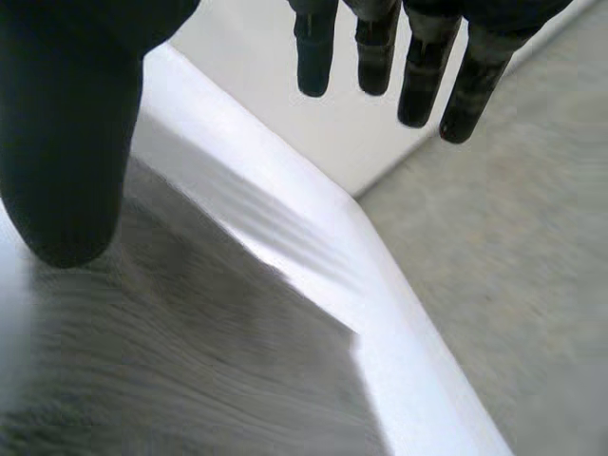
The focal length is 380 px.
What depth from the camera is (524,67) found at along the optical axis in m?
0.749

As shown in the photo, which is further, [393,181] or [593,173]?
[393,181]

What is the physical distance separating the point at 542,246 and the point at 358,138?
1.262 ft

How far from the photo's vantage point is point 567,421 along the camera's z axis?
48.8 cm

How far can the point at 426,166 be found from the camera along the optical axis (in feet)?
2.641

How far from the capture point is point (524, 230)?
621 millimetres

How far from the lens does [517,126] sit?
0.707 meters

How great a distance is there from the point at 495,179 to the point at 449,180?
0.282ft

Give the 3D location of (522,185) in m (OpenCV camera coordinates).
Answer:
(0.391, -0.069, 0.654)

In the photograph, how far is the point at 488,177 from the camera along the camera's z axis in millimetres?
703

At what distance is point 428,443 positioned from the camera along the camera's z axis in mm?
377

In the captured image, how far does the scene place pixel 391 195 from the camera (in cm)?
83.2

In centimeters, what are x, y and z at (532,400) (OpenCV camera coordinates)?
(32.6, 24.7, 52.0)

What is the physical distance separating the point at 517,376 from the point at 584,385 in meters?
0.079

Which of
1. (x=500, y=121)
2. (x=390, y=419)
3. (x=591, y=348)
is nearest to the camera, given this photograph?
(x=390, y=419)

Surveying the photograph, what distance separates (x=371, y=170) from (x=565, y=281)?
1.377 ft
